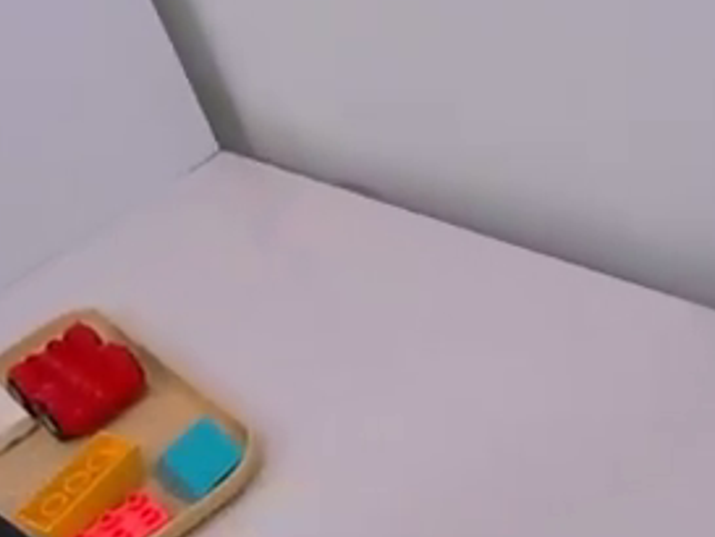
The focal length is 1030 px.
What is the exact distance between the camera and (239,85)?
82.7cm

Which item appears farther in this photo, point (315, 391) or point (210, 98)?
point (210, 98)

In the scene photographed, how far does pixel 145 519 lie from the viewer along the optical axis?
483 millimetres

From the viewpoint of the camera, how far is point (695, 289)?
0.543 m

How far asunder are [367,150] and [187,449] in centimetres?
30.1

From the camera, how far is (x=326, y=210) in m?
0.732

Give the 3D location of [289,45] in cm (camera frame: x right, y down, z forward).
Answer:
(-4.9, -15.9, 73.1)

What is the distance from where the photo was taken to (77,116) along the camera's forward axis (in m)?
0.803

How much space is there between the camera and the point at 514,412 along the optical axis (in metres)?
0.488

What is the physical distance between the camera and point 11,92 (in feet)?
2.518

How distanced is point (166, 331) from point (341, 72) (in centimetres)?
21.1

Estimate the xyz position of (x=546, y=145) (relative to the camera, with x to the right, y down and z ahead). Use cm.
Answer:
(10.3, -6.8, 57.4)

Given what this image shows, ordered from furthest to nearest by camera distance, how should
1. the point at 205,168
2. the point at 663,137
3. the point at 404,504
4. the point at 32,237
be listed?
the point at 205,168 > the point at 32,237 > the point at 663,137 > the point at 404,504

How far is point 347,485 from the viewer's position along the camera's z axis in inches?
18.99

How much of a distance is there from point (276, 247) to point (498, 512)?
0.318 metres

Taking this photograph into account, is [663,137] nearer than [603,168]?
Yes

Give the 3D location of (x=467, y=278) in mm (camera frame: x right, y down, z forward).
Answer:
(62, 6, 598)

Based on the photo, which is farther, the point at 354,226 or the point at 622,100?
the point at 354,226

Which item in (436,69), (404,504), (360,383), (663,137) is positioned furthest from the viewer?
(436,69)

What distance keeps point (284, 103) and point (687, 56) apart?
1.257ft

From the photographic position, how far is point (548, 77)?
0.543 meters

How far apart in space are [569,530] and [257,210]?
1.361 feet
